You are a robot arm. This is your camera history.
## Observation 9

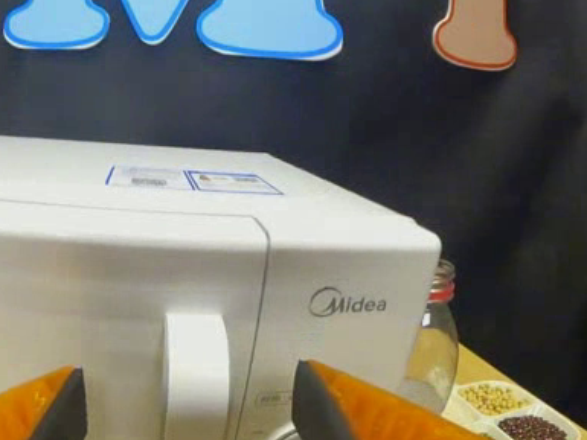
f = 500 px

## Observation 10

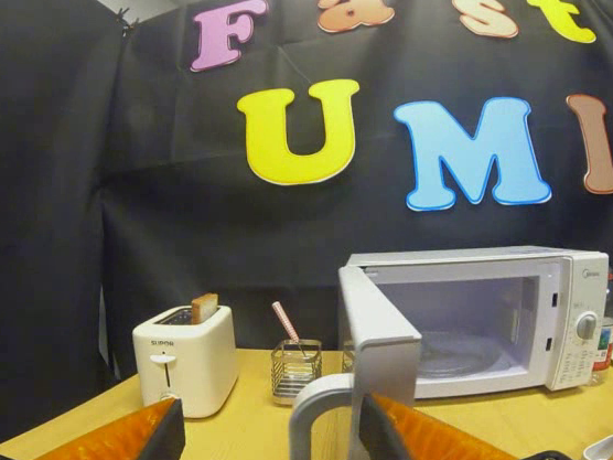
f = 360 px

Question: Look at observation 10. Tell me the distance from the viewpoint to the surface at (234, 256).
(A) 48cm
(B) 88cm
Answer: B

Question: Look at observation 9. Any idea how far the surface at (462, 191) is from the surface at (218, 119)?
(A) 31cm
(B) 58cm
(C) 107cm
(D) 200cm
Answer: A

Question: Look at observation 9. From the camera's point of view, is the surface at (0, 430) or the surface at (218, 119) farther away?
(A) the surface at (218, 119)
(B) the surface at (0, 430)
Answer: A

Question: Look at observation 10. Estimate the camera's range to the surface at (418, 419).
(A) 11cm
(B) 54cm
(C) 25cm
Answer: A

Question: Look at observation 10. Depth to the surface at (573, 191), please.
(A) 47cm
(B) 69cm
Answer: B

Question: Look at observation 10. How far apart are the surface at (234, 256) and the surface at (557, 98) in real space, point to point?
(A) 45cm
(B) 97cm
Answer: B

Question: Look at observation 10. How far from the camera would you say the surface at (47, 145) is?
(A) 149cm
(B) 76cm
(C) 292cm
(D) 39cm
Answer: B

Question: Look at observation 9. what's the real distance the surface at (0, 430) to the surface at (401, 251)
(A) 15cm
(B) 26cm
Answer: A

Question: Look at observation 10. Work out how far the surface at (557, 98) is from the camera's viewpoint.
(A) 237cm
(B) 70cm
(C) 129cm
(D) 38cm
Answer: B

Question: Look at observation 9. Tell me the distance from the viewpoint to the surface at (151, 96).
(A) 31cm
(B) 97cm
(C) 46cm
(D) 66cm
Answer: C

